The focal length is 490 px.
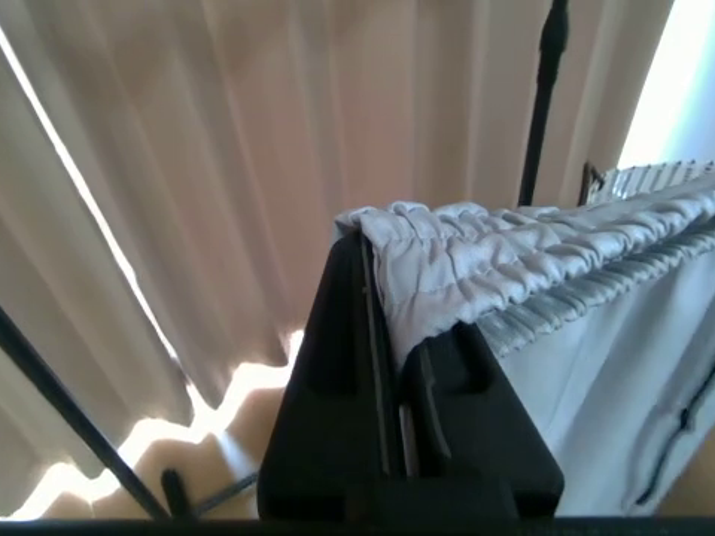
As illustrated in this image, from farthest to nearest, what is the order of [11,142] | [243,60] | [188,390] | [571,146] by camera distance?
1. [571,146]
2. [188,390]
3. [243,60]
4. [11,142]

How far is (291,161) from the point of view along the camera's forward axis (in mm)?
914

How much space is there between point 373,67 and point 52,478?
1.104 m

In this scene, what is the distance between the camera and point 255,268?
1012mm

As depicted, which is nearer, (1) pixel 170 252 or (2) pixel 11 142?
(2) pixel 11 142

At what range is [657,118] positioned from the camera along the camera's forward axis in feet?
4.618

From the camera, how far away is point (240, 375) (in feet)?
3.866

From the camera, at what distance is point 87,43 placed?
0.641 meters

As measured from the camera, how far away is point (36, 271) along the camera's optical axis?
80.0cm

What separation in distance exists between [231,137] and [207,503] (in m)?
0.749

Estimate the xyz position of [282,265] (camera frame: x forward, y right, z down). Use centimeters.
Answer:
(106.2, -16.4, -0.6)

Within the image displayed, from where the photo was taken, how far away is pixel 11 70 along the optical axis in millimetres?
600

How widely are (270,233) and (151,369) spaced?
0.382 meters

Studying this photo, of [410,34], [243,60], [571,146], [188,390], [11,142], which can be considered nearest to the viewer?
[11,142]

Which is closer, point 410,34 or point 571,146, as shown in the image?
point 410,34

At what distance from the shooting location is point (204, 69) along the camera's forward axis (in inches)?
28.96

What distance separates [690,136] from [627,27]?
0.362 meters

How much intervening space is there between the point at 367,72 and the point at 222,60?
27.3cm

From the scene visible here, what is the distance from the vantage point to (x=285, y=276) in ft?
3.558

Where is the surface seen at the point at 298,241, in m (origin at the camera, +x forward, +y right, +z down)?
(1.040, -0.126, -0.056)

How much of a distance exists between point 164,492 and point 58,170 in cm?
70.1

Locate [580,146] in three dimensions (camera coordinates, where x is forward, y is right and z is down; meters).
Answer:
(1.405, 0.634, -0.347)

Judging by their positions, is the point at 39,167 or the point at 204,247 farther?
the point at 204,247
